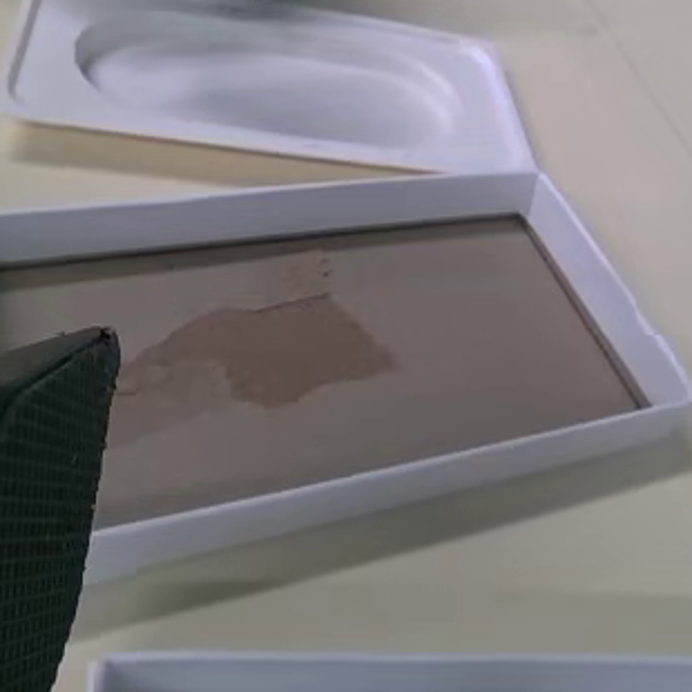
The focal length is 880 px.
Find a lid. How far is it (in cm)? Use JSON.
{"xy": [123, 54], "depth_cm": 29.1}
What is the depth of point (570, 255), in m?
0.263
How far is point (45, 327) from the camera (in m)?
0.211
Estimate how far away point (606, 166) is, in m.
0.303
